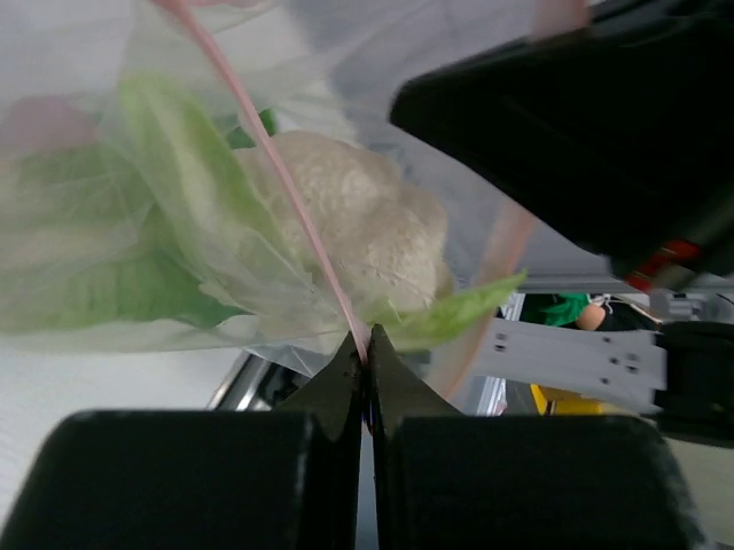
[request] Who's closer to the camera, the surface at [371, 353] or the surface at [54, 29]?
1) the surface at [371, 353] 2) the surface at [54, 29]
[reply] 1
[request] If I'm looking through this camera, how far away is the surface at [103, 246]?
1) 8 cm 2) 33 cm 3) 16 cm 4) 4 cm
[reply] 2
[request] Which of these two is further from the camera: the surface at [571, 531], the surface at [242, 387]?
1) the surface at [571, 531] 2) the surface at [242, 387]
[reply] 2
